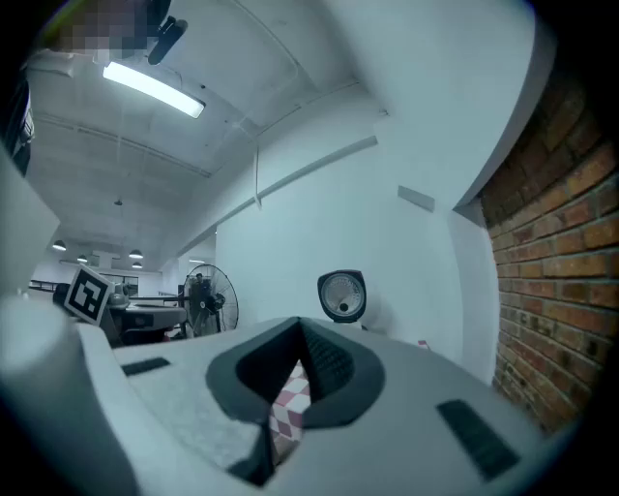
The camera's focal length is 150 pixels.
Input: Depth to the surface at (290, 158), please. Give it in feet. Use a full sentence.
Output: The camera's distance to the surface at (290, 158) comes out to 4.2 feet.
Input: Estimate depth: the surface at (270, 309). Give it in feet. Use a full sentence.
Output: The surface at (270, 309) lies at roughly 4.0 feet from the camera.
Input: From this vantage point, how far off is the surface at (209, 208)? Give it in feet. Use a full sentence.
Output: The camera is separated from the surface at (209, 208) by 7.1 feet.
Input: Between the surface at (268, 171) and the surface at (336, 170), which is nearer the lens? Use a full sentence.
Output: In the comparison between the surface at (336, 170) and the surface at (268, 171), the closer to the camera is the surface at (336, 170).
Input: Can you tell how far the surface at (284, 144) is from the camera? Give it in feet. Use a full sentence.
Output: The picture puts the surface at (284, 144) at a depth of 4.4 feet.
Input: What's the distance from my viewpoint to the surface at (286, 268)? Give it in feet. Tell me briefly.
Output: The surface at (286, 268) sits 3.9 feet from the camera.
